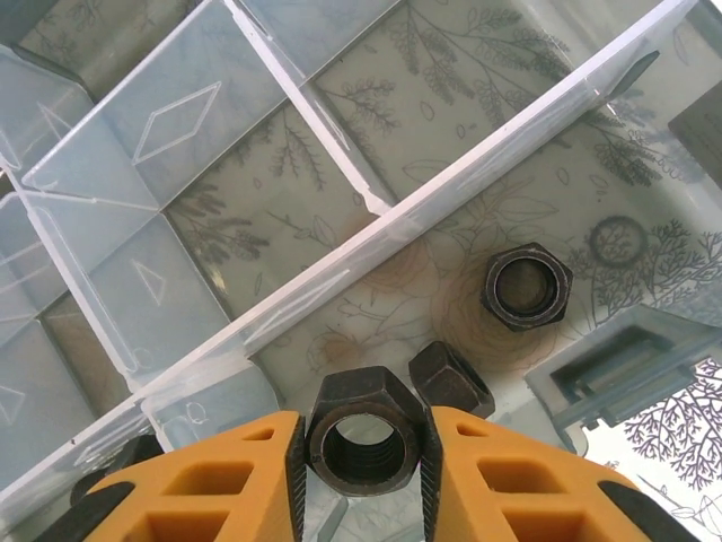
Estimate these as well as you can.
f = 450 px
Along the gripper's pointing direction, the hex nut at (445,378) lies ahead of the fingertips by 1 inch.
For the TCP to aim directly at the black hexagonal nut at (549,309), the required in-plane correction is 2 inches right and 0 inches up.
The side of the gripper that the hex nut at (445,378) is on is the right.
